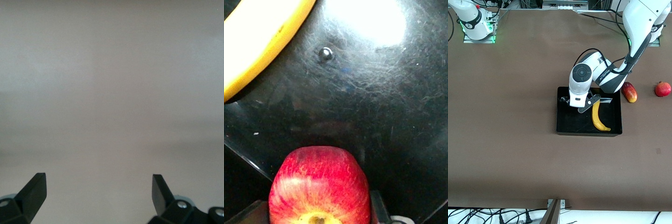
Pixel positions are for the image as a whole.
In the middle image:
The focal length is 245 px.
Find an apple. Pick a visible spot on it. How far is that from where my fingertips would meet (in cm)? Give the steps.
Where the fingertips would meet: at (318, 202), depth ≈ 16.4 cm
Apple: at (319, 202), depth ≈ 13.4 cm
Forward = object depth − fingertip depth = 13.4 − 16.4 = -3.0 cm
Right of the fingertips ≈ 0.3 cm
Down from the fingertips ≈ -1.2 cm
Distance = √(forward² + right² + down²) = √((-3.0)² + 0.3² + (-1.2)²) = 3.2 cm
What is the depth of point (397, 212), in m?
0.202
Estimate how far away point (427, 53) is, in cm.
17.4
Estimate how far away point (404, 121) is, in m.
0.186
